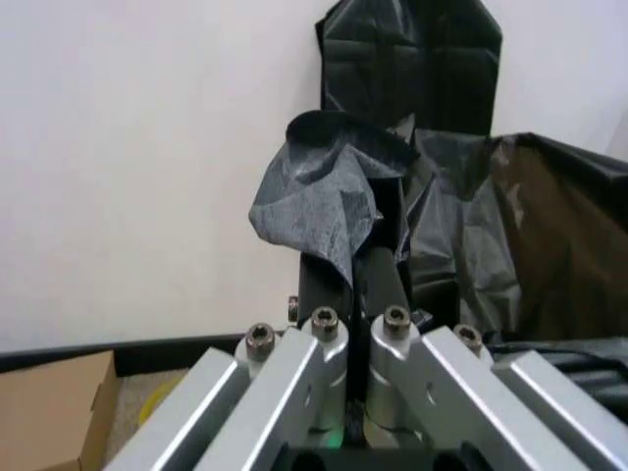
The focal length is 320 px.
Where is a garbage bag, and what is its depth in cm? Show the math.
Position in the image: (402, 58)
Opposite edges: (322, 67), (497, 67)
Size in pixels = 497 − 322 = 175 px
True size ≈ 30.0 cm
Depth = focal length × true size / size in pixels = 320 × 30.0 / 175 = 54.9 cm
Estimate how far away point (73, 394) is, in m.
0.600
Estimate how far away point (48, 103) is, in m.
0.512
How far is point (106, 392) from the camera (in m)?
0.637
